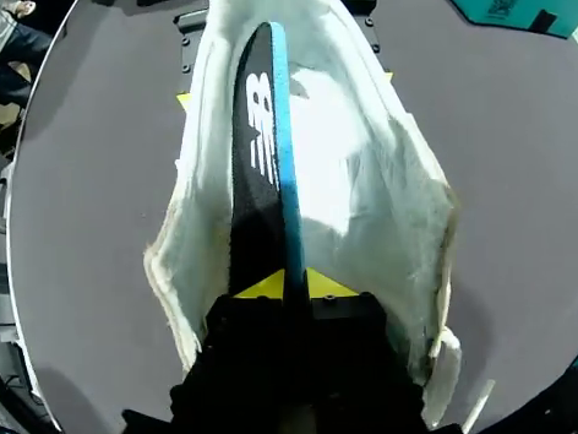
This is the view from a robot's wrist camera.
Q1. The surface at (250, 21) — depth? No need to be exact. Write numbers in words.
A1. Nine centimetres

Q2. Looking at this photo, what's the depth of the surface at (213, 20)? No need to be exact. Write numbers in words.
A2. Eight centimetres

Q3. How far away from the viewer does the surface at (165, 380) sit? No need to be exact. Write numbers in words.
A3. Fifteen centimetres

Q4. What's the camera depth reading for the surface at (82, 125)? No need to be exact. Write numbers in words.
A4. Twenty centimetres

Q5. When you look at this picture and think about how far things are from the camera, which would you say is nearer, the surface at (234, 302) or the surface at (142, 128)?
A5. The surface at (234, 302)

